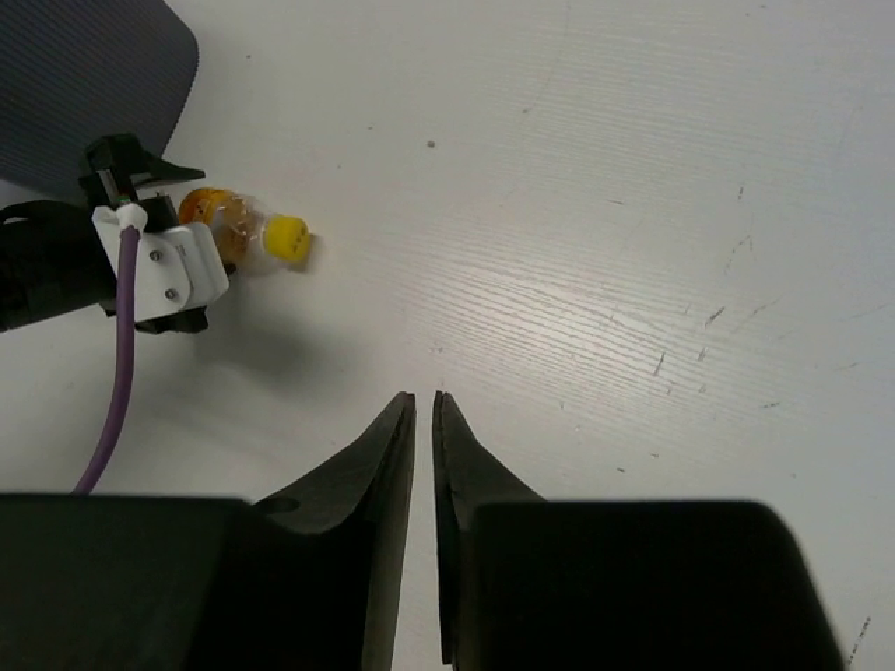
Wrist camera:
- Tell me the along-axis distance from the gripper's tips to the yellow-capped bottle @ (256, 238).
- About 0.240m, forward only.
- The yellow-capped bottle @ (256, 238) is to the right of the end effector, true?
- No
